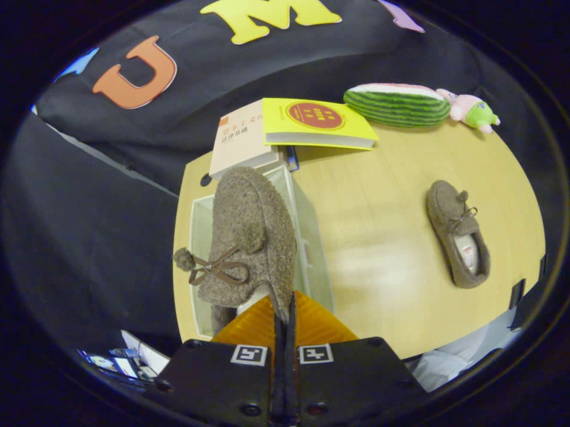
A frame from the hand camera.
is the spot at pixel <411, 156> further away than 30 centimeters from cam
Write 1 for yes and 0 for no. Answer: 1
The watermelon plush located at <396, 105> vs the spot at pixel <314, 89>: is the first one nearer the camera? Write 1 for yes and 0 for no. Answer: 1
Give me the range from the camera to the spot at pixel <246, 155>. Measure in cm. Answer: About 40.9 centimeters
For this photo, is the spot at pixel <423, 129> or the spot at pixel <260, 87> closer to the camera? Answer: The spot at pixel <423, 129>
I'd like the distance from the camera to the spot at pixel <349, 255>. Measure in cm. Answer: About 37.5 centimeters
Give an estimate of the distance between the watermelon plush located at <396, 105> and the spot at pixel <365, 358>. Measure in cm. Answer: About 51.3 centimeters
